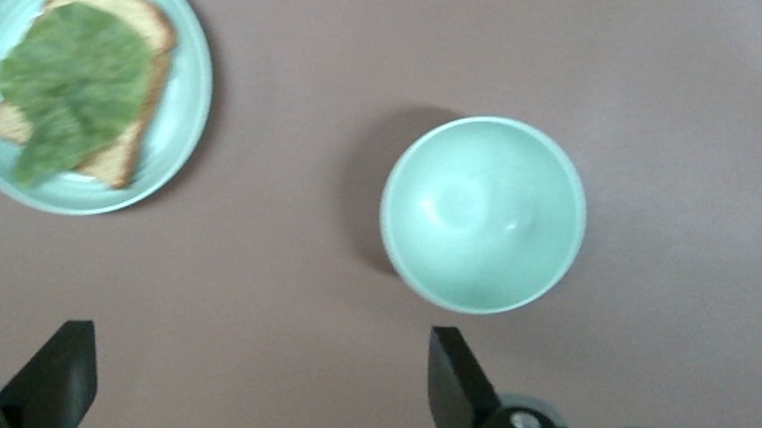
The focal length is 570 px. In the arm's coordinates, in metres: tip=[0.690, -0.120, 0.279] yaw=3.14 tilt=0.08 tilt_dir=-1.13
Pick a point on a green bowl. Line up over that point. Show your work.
Green bowl: pixel (484, 202)
Spot straight below the gripper: (298, 215)
Gap right in the picture ≈ 0.141 m
Gap up in the picture ≈ 0.009 m
Picture right, in the arm's axes = (cos(yaw), sin(yaw)) = (cos(3.14), sin(3.14)) = (-1.000, 0.002)
Picture up, in the arm's axes = (-sin(yaw), cos(yaw)) = (-0.002, -1.000)
Move = gap right × picture right + gap up × picture up = 0.141 × (-1.000, 0.002) + 0.009 × (-0.002, -1.000) = (-0.141, -0.009) m
New position = tip + move = (0.690, -0.120) + (-0.141, -0.009) = (0.549, -0.129) m
Distance to move = √((-0.141)² + (-0.009)²) = 0.141 m
Lined up before the move (within 0.02 m)? 0.141 ≥ 0.02, so no
